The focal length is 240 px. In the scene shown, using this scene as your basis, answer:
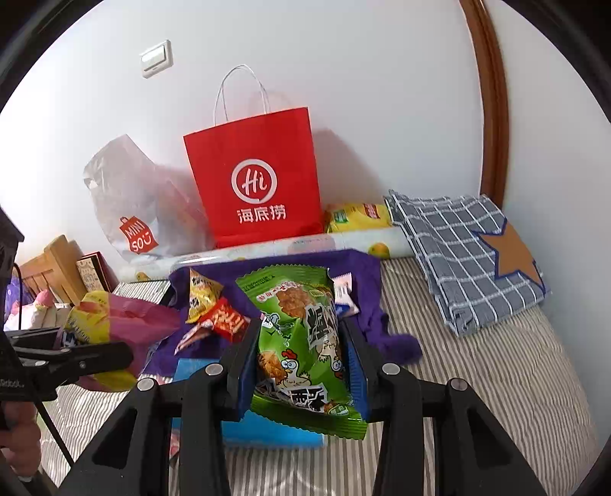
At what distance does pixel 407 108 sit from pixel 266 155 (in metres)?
0.338

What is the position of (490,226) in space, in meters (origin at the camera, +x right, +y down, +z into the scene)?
(0.385, -0.080, 0.360)

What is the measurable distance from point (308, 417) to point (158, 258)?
0.484 meters

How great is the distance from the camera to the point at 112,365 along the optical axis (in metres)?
0.102

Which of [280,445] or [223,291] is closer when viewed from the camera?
[280,445]

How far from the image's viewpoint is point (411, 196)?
1.697 feet

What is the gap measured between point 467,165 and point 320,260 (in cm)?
46.8

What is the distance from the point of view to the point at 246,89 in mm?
390

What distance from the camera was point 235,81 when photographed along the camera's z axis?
1.237 feet

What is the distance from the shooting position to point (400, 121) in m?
0.419

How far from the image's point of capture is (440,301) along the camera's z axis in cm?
29.6

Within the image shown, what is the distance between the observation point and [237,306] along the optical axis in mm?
362

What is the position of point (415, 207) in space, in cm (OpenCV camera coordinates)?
(22.7, -11.5, 42.1)

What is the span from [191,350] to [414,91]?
64.4 cm

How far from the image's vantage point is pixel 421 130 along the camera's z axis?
42.3cm

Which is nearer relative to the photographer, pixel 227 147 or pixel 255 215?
pixel 227 147

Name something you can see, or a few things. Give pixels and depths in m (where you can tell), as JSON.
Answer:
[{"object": "red paper bag", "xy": [259, 179], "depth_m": 0.391}, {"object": "striped bed", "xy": [497, 366]}, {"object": "green chicken-print snack packet", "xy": [301, 336], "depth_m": 0.082}]
